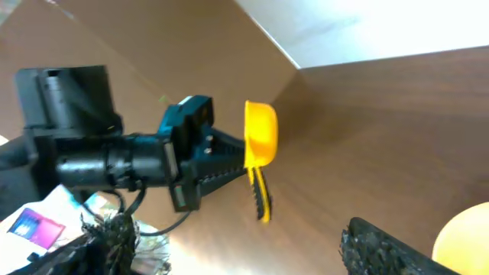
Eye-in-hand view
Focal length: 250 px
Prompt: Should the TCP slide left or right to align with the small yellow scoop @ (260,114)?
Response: Right, no doubt.

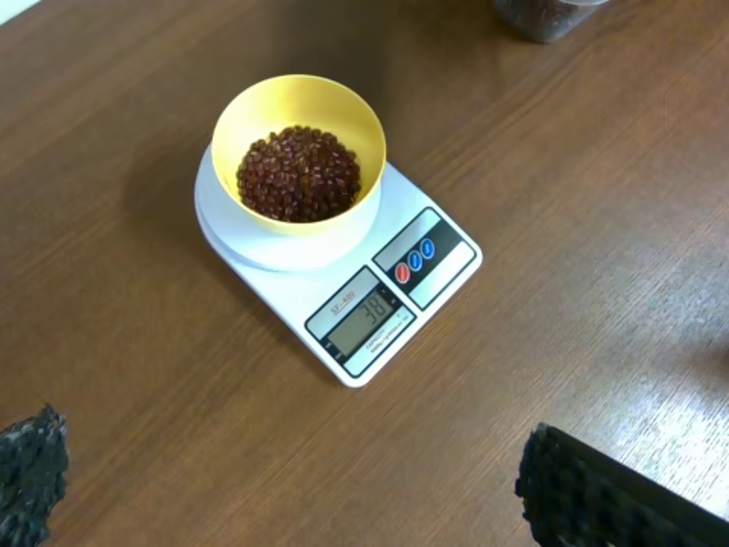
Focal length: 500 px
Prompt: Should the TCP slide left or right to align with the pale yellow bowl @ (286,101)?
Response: Left, no doubt.

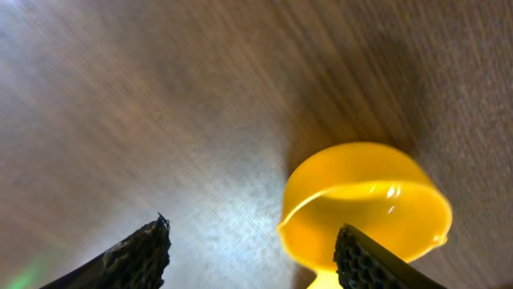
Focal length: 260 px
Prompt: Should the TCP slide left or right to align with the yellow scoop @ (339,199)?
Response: Right, no doubt.

